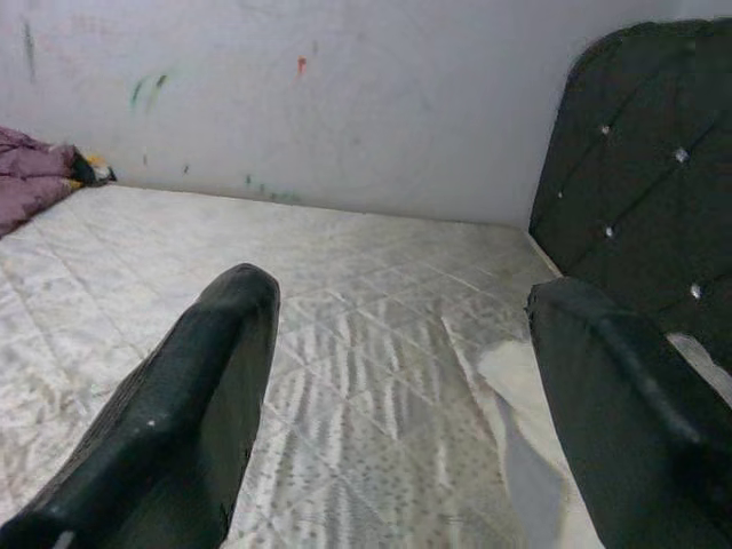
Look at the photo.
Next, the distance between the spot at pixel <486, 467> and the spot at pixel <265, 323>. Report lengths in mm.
Roughly 597 millimetres in a straight line.
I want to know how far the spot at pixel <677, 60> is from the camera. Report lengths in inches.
32.6 inches or so.
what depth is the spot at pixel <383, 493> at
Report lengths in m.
Approximately 0.551 metres.
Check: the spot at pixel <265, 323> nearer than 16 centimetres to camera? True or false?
True.
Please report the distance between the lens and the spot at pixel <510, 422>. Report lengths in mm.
Approximately 562 millimetres.
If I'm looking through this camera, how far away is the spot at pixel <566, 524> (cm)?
Close to 42.2 centimetres.
